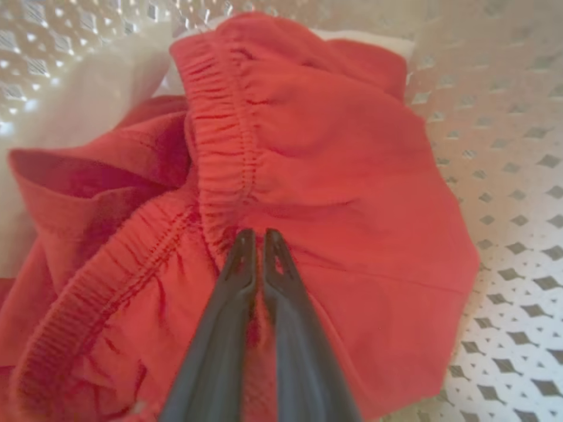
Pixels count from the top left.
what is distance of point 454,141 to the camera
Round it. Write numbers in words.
thirteen centimetres

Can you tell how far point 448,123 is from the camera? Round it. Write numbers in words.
twelve centimetres

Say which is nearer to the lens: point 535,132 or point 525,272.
point 535,132

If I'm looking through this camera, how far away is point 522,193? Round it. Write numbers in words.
twelve centimetres

